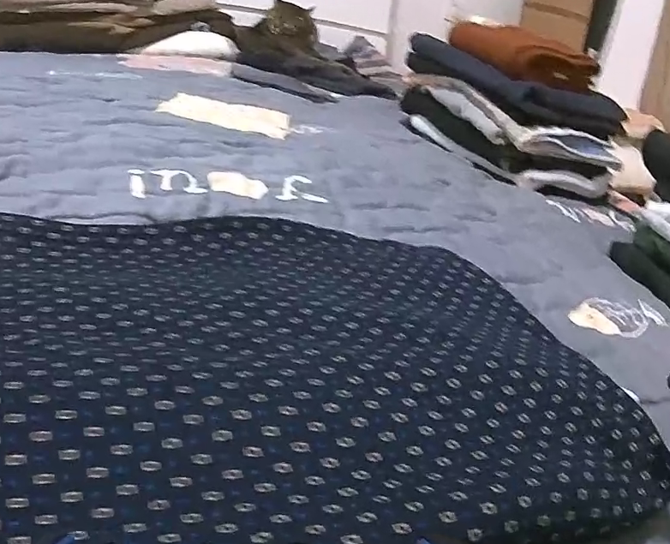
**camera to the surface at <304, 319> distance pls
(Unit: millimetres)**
334 millimetres

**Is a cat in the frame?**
yes

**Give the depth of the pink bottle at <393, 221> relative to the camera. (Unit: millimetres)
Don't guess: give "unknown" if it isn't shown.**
unknown

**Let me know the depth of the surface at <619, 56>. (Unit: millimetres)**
1894 millimetres

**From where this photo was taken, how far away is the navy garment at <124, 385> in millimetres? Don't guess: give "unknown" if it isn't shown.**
238 millimetres

